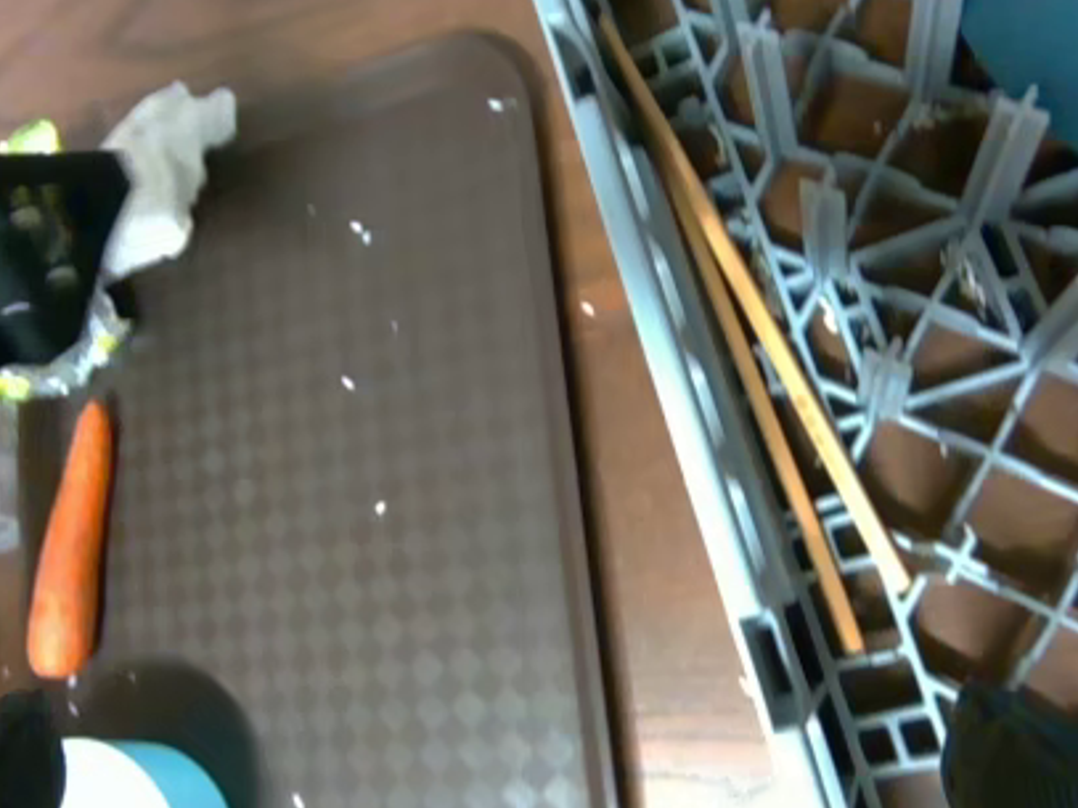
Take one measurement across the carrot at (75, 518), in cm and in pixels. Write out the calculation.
Actual size ≈ 13.5 cm
Endpoints: (56, 676), (90, 402)
Size in the image = √((90 − 56)² + (676 − 402)²) = 276 px
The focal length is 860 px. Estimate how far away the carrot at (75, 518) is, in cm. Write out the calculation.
Depth = focal length × actual size / size in the image = 860 × 13.5 / 276 = 42.1 cm
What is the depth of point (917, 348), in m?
0.302
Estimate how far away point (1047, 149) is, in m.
0.291
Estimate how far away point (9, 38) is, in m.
0.518
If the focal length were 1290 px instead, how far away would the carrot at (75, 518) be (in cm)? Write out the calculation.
Depth = focal length × actual size / size in the image = 1290 × 13.5 / 276 = 63.1 cm
